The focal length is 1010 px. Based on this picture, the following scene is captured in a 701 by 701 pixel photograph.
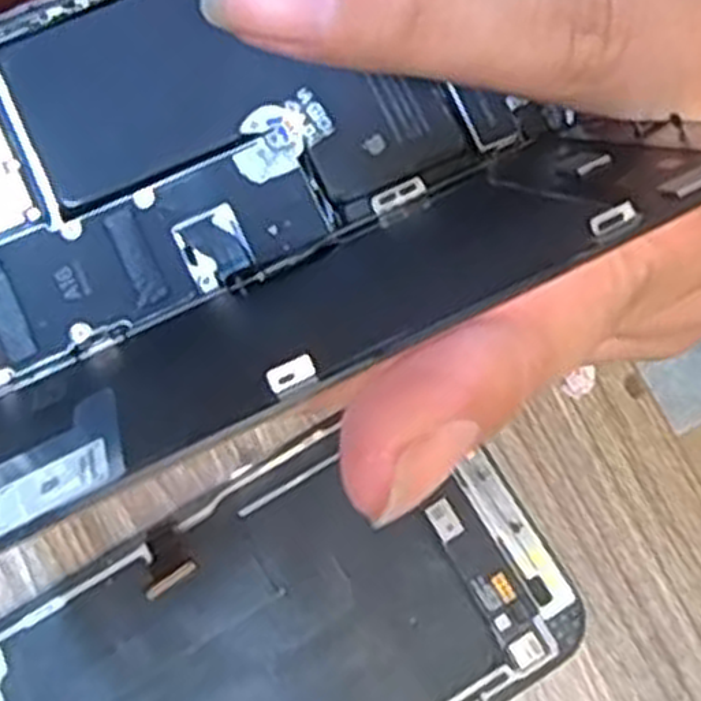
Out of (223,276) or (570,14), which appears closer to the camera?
(570,14)

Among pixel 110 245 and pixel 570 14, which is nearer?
pixel 570 14

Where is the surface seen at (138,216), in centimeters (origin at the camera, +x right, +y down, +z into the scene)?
(-4.0, -2.5, 18.5)

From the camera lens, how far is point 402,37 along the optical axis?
0.474 feet

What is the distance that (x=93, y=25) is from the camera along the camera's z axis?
18.9 cm

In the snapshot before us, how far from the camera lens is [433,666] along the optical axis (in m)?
0.220

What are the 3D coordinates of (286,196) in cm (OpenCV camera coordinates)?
(-1.2, -2.9, 18.8)

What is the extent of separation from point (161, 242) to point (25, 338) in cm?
3.0

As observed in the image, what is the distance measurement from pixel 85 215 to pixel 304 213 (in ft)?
0.134

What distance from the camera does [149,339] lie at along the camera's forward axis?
0.176m

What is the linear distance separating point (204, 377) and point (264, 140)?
2.21 inches

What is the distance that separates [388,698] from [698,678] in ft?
0.220

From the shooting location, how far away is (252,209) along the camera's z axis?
0.187 meters

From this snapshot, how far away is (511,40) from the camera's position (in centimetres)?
14.8

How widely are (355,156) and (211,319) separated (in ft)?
0.143

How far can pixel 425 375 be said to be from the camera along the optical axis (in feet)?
0.388

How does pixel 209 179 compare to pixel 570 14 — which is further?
pixel 209 179

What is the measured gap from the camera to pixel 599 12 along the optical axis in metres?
0.150

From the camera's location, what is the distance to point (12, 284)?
18.1cm

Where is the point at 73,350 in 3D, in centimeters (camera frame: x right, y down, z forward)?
(-5.0, 0.0, 18.0)
